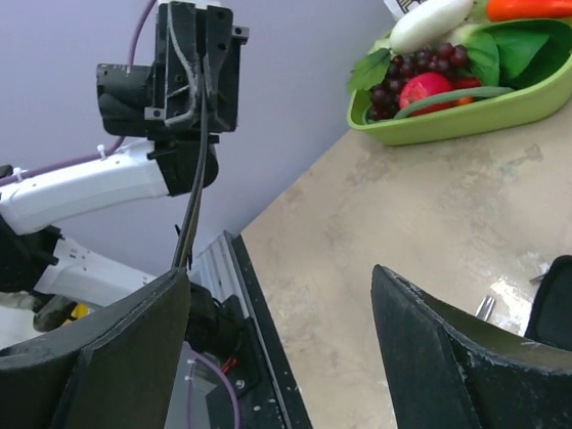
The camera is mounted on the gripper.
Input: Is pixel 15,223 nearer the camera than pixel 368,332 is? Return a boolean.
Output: True
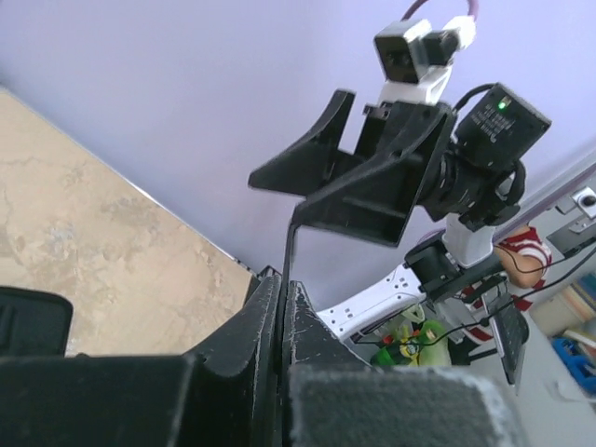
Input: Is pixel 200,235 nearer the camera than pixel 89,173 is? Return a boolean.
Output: False
